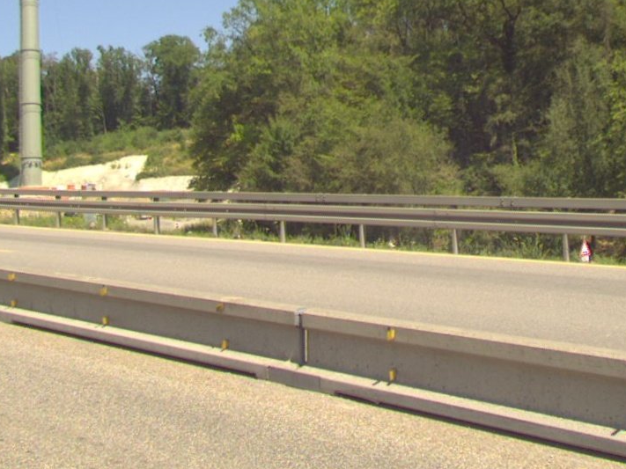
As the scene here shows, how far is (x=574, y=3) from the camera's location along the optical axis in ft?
186

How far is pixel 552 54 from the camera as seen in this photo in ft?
189

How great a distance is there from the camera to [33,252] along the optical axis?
1594 centimetres

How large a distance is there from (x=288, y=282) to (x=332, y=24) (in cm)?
6846

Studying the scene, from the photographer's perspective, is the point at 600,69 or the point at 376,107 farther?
the point at 376,107

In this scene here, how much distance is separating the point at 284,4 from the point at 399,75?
16.9 metres

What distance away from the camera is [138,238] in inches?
740

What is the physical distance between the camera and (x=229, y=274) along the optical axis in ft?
39.4

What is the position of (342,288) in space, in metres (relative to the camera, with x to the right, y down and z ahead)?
(0.35, 0.60, 10.35)

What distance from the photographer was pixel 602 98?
49786mm

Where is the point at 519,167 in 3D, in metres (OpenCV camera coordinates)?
(14.41, -4.53, 60.52)

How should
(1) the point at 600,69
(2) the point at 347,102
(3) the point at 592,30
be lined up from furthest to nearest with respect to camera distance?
1. (2) the point at 347,102
2. (3) the point at 592,30
3. (1) the point at 600,69

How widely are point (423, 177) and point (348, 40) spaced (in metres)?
25.4

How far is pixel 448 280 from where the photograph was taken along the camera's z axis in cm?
1097

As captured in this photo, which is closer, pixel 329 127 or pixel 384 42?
pixel 329 127

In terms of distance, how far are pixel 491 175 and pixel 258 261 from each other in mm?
48308

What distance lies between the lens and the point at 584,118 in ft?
161

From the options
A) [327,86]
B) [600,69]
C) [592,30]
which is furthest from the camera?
[327,86]

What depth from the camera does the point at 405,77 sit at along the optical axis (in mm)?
64734

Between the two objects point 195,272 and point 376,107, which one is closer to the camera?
point 195,272

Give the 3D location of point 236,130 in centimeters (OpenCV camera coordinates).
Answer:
(-685, -915, 7894)

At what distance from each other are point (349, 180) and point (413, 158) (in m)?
4.25

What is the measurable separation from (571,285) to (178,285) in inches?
184
